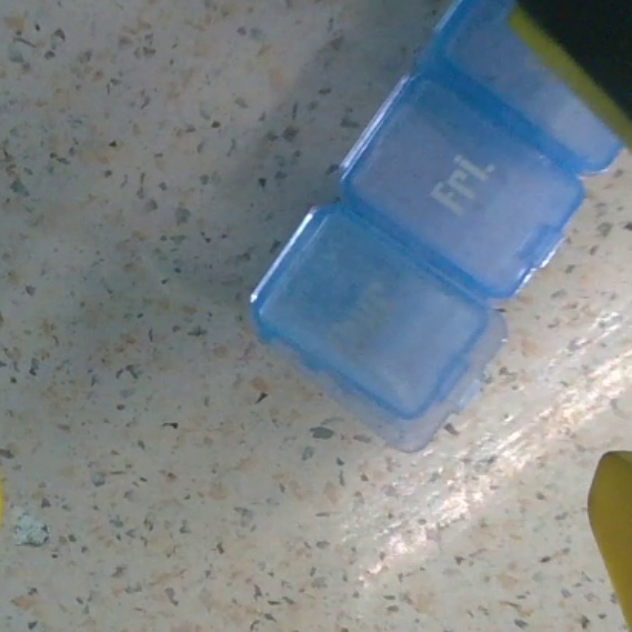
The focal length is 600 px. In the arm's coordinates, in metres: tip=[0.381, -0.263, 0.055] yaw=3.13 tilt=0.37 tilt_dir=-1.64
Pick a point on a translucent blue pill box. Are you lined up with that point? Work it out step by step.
Translucent blue pill box: at (399, 343)
Where the gripper would land: (289, 395)
Error right in the image ≈ 0.021 m
Error up in the image ≈ 0.017 m
Image right, in the arm's axes = (cos(yaw), sin(yaw)) = (cos(3.13), sin(3.13)) = (-1.000, 0.012)
Image up, in the arm's axes = (-sin(yaw), cos(yaw)) = (-0.012, -1.000)
Move = error right × image right + error up × image up = 0.021 × (-1.000, 0.012) + 0.017 × (-0.012, -1.000) = (-0.021, -0.017) m
New position = tip + move = (0.381, -0.263) + (-0.021, -0.017) = (0.360, -0.280) m
Distance to move = √((-0.021)² + (-0.017)²) = 0.027 m
Lined up (within 0.02 m)? 0.027 ≥ 0.02, so no
